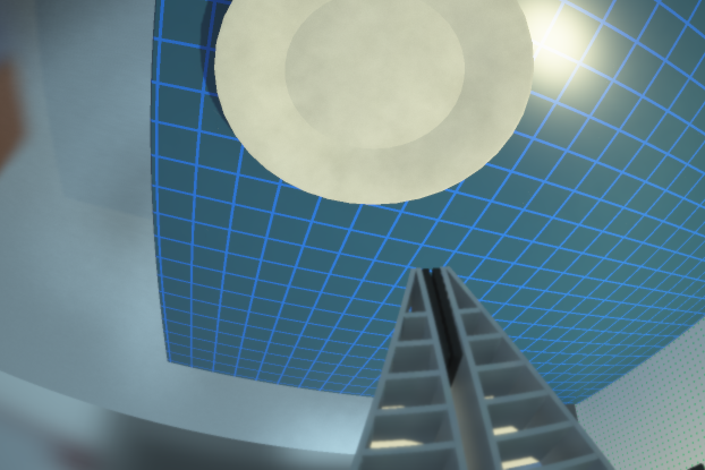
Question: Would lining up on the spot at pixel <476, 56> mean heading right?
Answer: Yes

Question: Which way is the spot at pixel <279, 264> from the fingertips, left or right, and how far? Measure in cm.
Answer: Close to 9.3 cm left.

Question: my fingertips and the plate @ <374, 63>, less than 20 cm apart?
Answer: No

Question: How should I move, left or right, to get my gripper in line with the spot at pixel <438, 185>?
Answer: My answer: right.

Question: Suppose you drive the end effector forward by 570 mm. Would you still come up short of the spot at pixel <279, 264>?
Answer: No

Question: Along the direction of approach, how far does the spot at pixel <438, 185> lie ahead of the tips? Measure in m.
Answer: Approx. 0.256 m.

